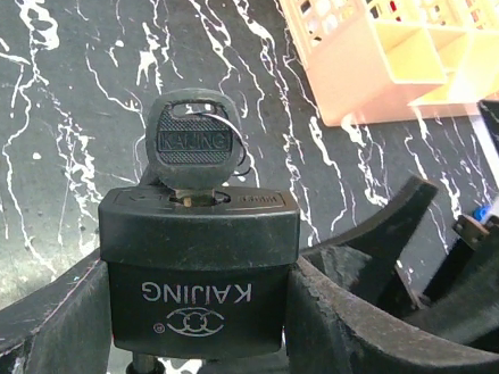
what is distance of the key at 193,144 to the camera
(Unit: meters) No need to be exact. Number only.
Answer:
0.12
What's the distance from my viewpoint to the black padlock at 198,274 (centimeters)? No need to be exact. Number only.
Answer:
12
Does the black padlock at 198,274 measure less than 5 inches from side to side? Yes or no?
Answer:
yes
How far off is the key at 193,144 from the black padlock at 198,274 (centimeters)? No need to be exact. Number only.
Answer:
4
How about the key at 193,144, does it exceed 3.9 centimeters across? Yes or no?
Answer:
no
